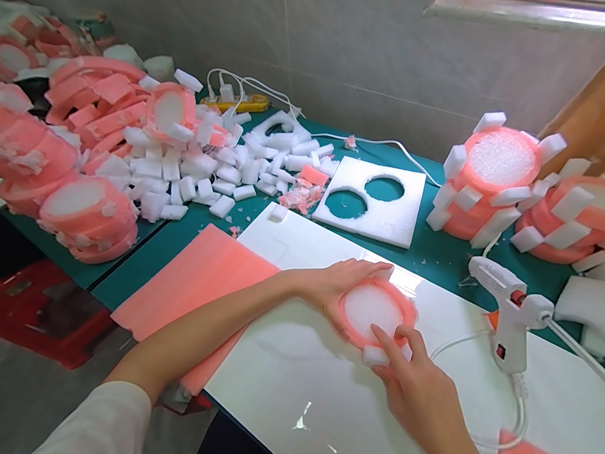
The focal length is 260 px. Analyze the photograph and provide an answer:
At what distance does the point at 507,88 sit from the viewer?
20.36 inches

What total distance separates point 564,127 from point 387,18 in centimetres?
39.9

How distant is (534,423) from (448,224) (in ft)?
0.918

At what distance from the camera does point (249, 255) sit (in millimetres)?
426

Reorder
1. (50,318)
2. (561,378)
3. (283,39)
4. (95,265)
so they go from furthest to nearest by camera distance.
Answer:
(50,318) > (283,39) > (95,265) > (561,378)

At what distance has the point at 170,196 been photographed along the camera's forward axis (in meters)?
0.510

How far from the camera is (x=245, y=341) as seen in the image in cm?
36.0

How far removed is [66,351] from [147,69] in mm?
1058

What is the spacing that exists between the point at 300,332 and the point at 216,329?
11.4cm

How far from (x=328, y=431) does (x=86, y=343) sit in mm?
1137

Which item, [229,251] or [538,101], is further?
[538,101]

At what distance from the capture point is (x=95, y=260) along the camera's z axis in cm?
43.7

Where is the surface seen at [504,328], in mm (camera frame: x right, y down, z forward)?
(249, 125, 320)

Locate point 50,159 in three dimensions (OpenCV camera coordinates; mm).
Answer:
(-390, -104, 400)

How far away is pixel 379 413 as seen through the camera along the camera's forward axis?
0.309 meters

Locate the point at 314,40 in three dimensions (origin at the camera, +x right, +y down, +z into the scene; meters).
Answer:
(0.032, -0.491, 0.684)

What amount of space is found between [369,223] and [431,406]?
28.0cm

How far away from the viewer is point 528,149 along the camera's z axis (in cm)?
36.2

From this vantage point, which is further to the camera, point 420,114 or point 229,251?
point 420,114

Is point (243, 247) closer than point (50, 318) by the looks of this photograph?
Yes

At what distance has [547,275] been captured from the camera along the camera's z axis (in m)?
0.399

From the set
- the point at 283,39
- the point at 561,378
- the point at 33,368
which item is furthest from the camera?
the point at 33,368

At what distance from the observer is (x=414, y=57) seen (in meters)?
0.571
